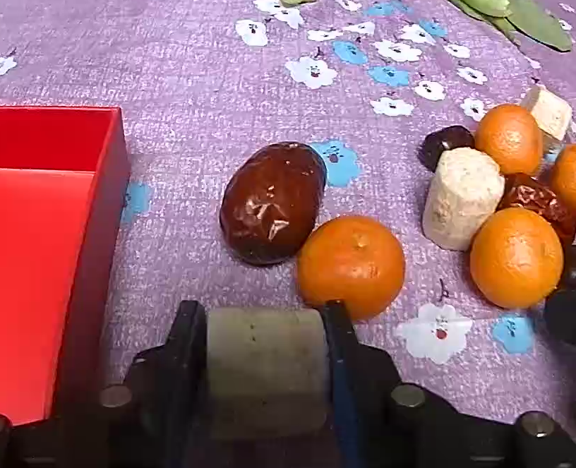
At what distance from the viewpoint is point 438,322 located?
0.143m

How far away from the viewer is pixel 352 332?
10.5 cm

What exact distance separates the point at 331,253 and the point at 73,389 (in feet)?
0.272

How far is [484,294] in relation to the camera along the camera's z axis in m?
0.145

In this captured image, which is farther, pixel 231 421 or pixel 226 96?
pixel 226 96

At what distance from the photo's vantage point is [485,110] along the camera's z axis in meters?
0.218

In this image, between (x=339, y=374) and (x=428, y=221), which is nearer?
(x=339, y=374)

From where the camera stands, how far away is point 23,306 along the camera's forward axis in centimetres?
12.6

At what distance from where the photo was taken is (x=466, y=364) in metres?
0.135

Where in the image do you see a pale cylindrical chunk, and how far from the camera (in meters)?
(267, 371), 0.103 meters

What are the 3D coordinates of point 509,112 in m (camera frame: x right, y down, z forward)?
(0.099, -0.052, 0.170)

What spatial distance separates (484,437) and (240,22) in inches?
9.74

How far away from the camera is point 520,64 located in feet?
0.821

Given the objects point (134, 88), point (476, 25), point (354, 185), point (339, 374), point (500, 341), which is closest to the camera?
point (339, 374)

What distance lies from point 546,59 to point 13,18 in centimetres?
39.7

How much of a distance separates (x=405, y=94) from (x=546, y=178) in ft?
0.285

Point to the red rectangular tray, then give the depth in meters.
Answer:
(98, 219), 0.123 meters

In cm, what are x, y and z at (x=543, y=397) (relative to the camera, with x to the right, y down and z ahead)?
(9.2, 6.0, 12.9)

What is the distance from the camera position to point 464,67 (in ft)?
0.791
